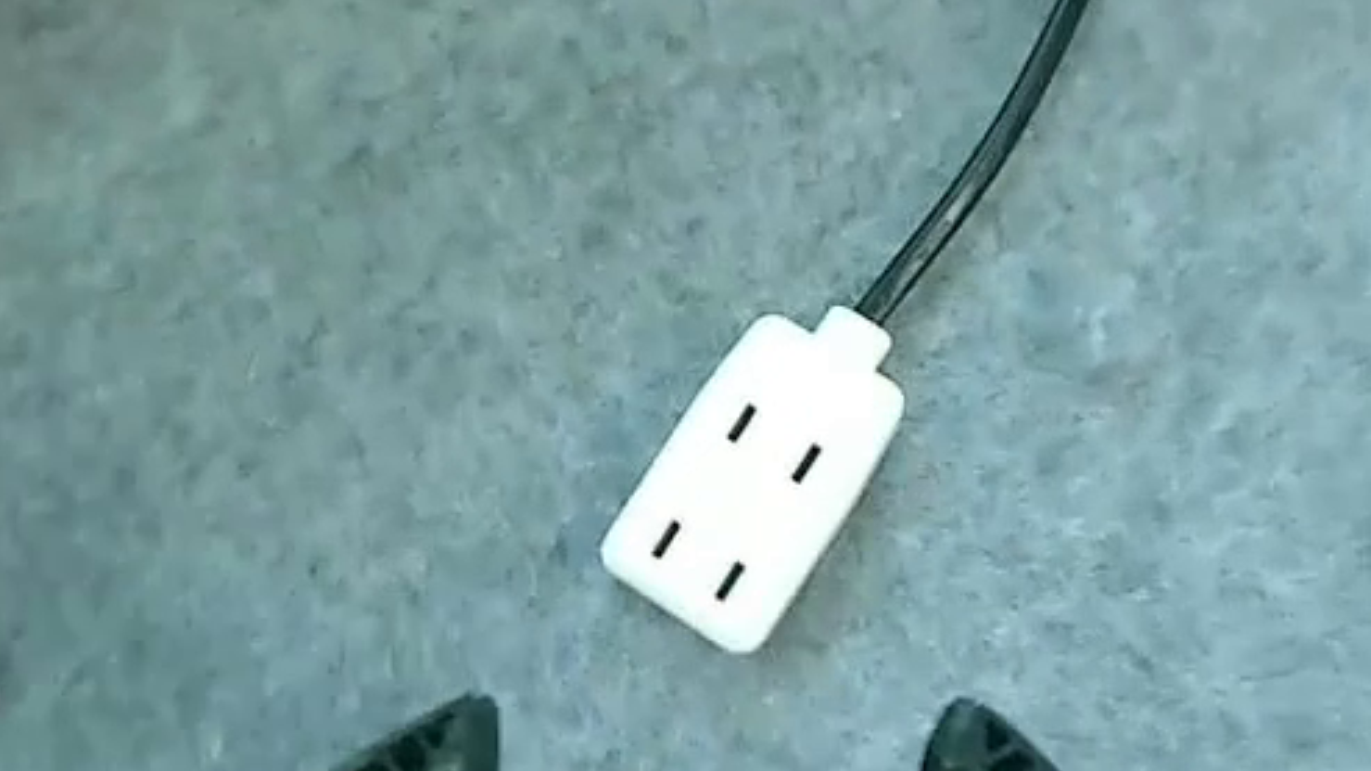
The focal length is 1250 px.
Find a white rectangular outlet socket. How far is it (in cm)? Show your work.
Location: (738, 507)
Edge pixels: (670, 613), (859, 318)
Size in pixels = sqrt((859 - 670)^2 + (613 - 318)^2) = 350 px
Physical size: about 5.7 cm
Depth = focal length * physical size / size in pixels = 1250 * 5.7 / 350 = 20.4 cm
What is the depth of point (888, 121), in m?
0.222
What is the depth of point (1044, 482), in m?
0.209
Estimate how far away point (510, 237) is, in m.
0.235
